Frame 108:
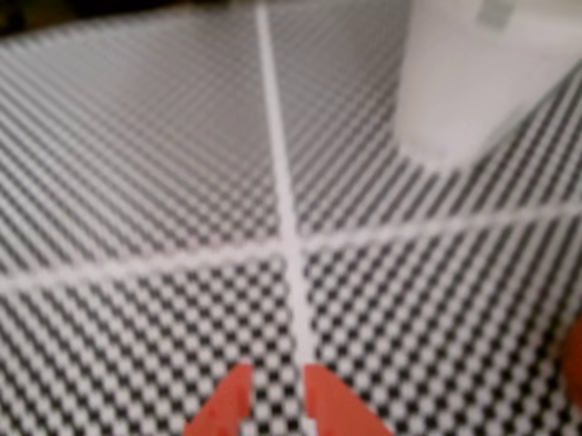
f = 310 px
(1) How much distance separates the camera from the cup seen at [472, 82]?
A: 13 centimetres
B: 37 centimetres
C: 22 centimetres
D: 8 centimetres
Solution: A
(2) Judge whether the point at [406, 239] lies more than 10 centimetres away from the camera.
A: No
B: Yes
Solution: B
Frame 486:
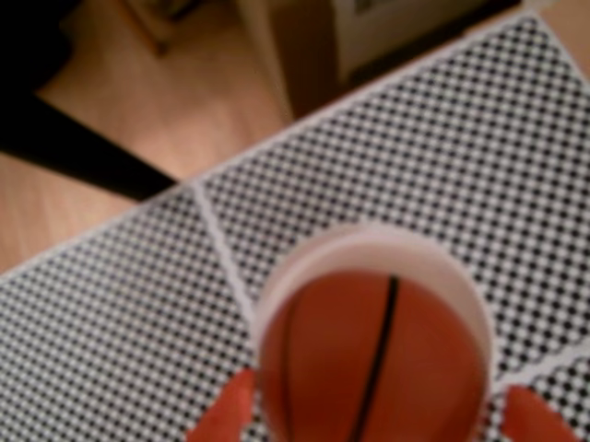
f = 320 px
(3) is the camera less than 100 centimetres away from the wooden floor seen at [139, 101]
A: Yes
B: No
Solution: A
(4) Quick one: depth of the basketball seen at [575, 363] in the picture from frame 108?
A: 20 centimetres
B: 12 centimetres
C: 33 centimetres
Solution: B
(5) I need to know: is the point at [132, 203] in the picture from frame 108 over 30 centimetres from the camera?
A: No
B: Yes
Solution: A
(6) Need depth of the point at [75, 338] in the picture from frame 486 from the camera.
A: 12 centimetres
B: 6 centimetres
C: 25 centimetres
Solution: C
